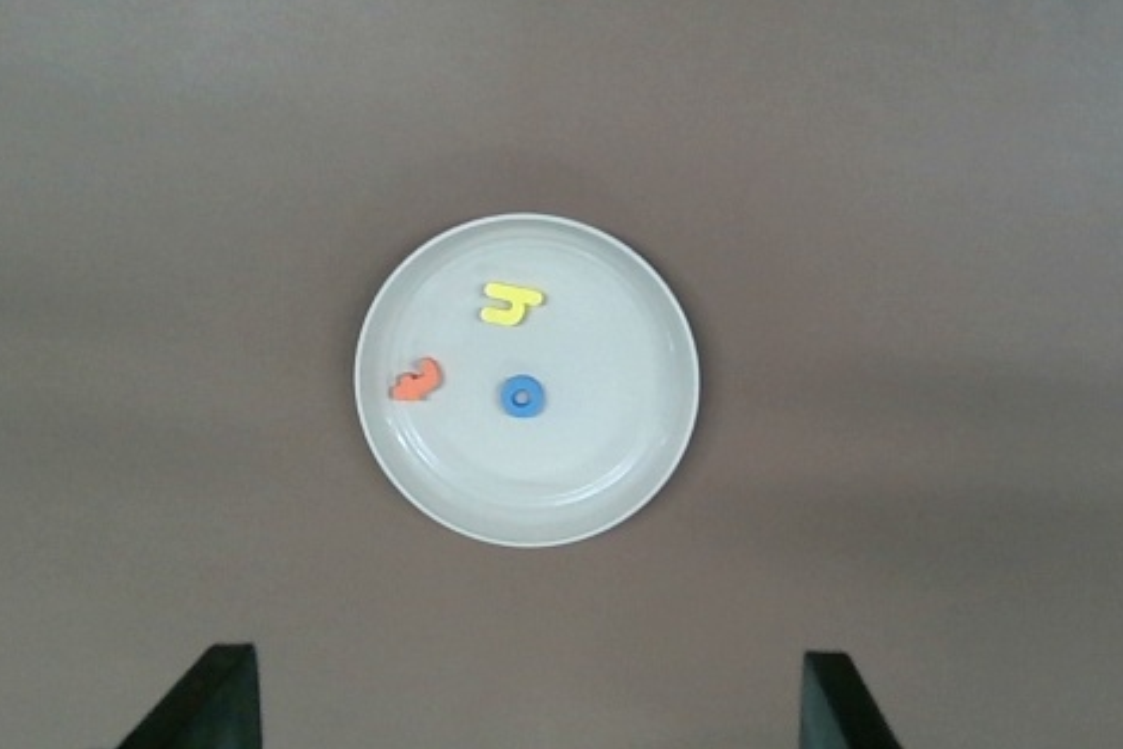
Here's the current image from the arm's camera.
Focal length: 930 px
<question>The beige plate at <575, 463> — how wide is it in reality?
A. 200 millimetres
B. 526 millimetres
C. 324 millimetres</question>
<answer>A</answer>
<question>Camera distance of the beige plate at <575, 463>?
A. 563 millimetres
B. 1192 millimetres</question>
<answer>A</answer>
